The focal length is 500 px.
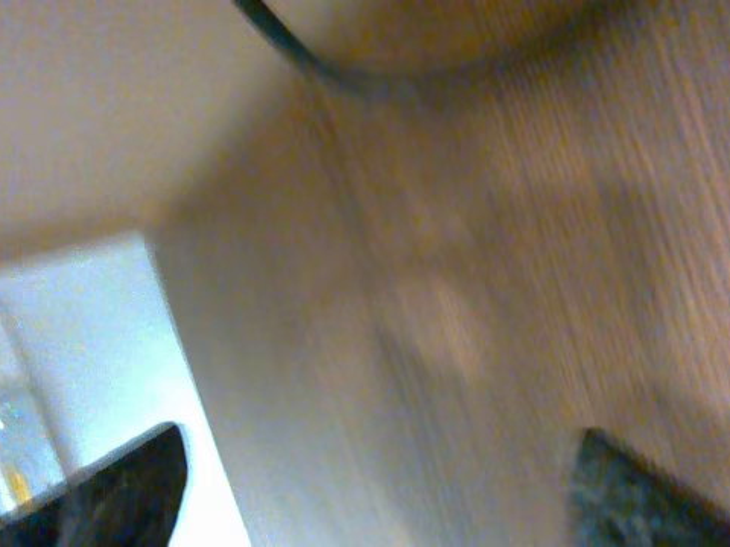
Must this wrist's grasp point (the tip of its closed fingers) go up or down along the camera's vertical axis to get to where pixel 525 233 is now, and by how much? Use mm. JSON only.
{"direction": "up", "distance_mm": 47}

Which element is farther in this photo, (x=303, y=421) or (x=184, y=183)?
(x=184, y=183)

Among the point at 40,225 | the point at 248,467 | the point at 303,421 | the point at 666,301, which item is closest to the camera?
the point at 666,301

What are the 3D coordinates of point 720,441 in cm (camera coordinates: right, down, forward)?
(9.3, 4.4, 12.4)

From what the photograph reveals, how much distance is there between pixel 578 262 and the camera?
14.3 centimetres

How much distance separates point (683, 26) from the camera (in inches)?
4.18

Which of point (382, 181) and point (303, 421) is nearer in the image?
point (382, 181)

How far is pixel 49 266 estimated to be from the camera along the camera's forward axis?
513 millimetres

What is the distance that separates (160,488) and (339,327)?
18.3 centimetres

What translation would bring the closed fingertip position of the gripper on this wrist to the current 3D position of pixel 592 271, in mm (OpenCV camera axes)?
(62, -35, 45)

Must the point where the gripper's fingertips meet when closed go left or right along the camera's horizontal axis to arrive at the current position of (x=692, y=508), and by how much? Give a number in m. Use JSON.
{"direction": "right", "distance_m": 0.039}

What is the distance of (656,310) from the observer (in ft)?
0.42

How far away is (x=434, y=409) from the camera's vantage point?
219 millimetres

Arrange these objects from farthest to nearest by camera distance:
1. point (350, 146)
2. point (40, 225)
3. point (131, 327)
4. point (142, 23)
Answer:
point (131, 327) > point (40, 225) > point (350, 146) > point (142, 23)

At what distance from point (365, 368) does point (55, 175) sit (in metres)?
0.23

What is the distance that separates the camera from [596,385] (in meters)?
0.15

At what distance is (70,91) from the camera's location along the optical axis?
0.21 m

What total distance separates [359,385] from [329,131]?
0.13 metres

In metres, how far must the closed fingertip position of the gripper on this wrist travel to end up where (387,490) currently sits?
0.20

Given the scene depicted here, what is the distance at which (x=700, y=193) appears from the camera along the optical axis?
11.3cm

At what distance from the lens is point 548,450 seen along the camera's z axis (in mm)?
172

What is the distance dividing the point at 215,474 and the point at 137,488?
547 mm

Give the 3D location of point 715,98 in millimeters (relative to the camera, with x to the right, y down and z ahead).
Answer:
(77, -39, 105)

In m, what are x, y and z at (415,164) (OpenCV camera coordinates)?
(0.019, -0.041, 0.186)

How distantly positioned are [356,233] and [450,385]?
80mm

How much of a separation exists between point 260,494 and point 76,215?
306 millimetres

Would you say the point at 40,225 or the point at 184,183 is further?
the point at 40,225
